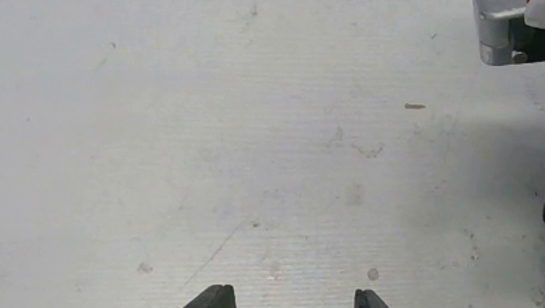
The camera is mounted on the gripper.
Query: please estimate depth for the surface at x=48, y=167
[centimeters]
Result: around 39.2 cm
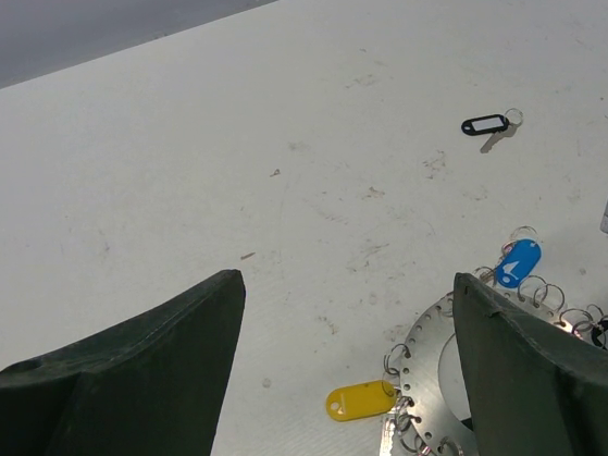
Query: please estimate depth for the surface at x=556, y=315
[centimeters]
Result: around 33.5 cm
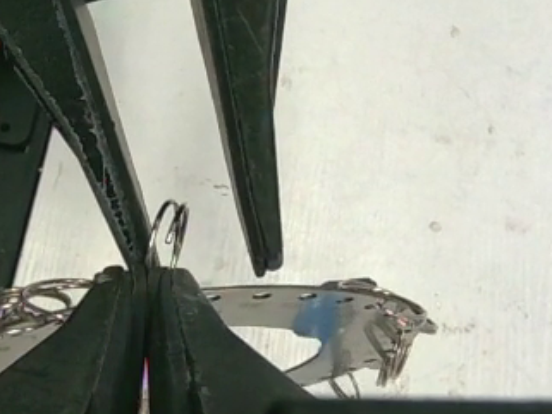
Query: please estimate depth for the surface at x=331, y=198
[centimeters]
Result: around 46.3 cm
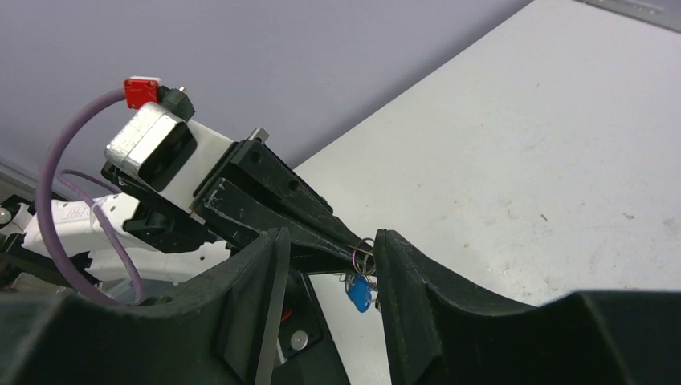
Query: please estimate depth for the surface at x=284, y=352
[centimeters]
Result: around 53.0 cm
